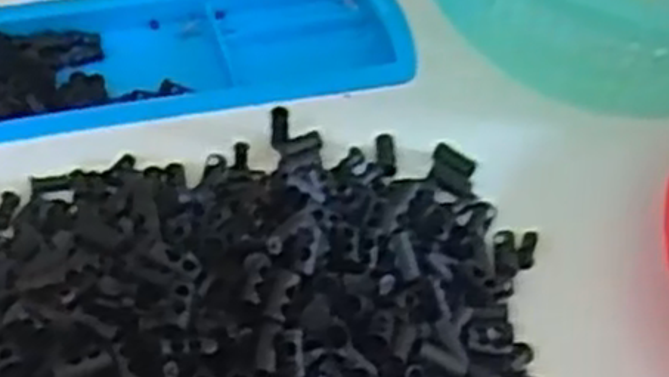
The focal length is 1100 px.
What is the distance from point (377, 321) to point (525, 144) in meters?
0.143

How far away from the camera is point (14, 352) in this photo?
1.091 feet

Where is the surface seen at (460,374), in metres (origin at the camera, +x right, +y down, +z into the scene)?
(0.043, 0.063, 0.375)

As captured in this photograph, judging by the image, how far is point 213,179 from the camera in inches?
17.50

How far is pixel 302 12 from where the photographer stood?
54.9 cm

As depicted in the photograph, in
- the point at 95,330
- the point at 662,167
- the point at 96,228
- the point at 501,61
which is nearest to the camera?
the point at 95,330

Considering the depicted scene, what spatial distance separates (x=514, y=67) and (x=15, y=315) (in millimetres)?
261

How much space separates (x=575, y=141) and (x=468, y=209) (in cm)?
6.3

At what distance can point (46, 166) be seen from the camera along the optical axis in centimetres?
44.7

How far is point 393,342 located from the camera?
0.366 meters

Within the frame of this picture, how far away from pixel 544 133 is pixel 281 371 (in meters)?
0.194

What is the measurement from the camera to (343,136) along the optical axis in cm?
47.2

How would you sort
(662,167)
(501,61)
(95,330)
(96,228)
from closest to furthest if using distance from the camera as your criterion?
(95,330) < (96,228) < (662,167) < (501,61)

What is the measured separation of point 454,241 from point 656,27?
11.7 cm

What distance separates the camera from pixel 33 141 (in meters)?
0.457

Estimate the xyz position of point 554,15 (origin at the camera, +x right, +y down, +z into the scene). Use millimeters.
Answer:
(92, -73, 473)

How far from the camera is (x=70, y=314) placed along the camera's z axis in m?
0.344

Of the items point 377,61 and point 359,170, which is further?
point 377,61

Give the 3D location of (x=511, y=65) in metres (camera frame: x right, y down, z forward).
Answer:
(0.079, -0.055, 0.503)

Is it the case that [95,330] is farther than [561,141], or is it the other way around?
[561,141]

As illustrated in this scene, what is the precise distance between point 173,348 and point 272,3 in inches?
10.40

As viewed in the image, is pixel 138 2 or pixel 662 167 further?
pixel 138 2

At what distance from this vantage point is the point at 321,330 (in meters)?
0.349
